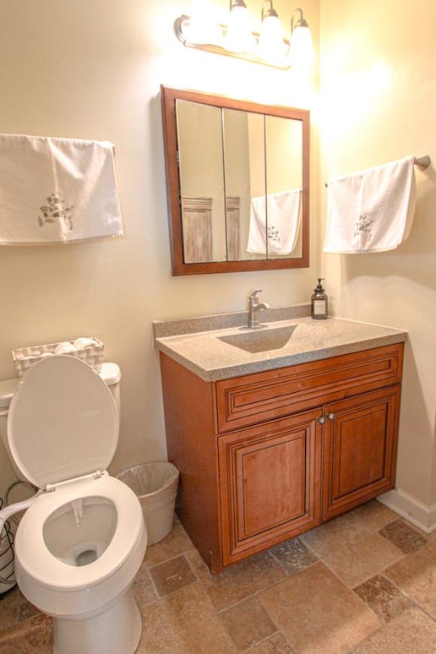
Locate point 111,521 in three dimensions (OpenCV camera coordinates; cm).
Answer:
(-39, 70, 132)

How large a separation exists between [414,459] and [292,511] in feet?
2.12

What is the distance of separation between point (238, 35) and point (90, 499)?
6.39 feet

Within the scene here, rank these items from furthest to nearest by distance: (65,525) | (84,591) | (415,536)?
1. (415,536)
2. (65,525)
3. (84,591)

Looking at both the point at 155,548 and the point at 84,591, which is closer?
the point at 84,591

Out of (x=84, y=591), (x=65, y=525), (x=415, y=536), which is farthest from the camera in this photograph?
(x=415, y=536)

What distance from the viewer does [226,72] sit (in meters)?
1.64

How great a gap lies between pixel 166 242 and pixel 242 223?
1.30 ft

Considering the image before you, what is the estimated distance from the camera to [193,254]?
168 centimetres

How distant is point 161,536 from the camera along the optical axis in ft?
5.39

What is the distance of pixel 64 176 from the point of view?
53.3 inches

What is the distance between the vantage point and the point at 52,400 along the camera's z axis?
1292 millimetres

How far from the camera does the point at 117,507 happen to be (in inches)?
47.4

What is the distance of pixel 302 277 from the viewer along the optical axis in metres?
2.01

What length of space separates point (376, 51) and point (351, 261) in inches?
36.2

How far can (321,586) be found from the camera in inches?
54.6

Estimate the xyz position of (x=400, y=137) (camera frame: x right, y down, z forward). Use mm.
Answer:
(780, -814, 1519)

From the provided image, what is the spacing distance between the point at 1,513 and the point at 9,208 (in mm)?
1033

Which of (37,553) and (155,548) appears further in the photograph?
(155,548)

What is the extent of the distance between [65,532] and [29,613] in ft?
1.21

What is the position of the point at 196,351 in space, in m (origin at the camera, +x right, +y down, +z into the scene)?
(-0.08, 0.10, 1.42)

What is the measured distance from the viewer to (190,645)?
1205 millimetres
